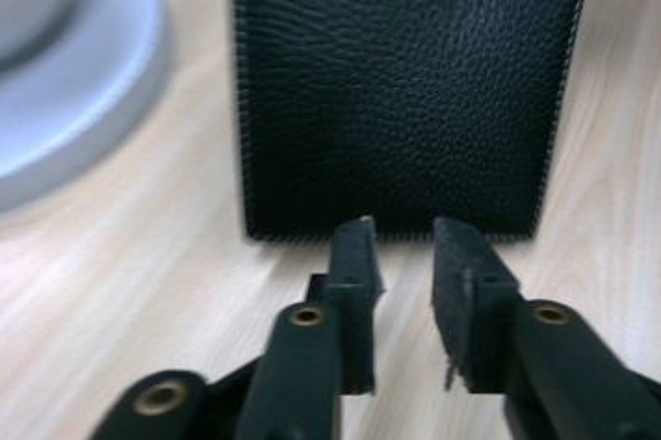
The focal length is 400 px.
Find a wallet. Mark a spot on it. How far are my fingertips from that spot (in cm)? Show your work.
Where the fingertips would meet: pixel (405, 249), depth: about 11.4 cm
Wallet: pixel (400, 93), depth: about 12.7 cm
Ahead = object depth - fingertip depth = 12.7 - 11.4 = 1.3 cm
Right of the fingertips: about -0.1 cm
Down from the fingertips: about -4.8 cm
Straight-line distance = sqrt(ahead^2 + right^2 + down^2) = sqrt(1.3^2 + (-0.1)^2 + (-4.8)^2) = 5.0 cm
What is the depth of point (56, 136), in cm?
14.7
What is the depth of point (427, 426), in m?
0.120
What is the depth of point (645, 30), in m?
0.199
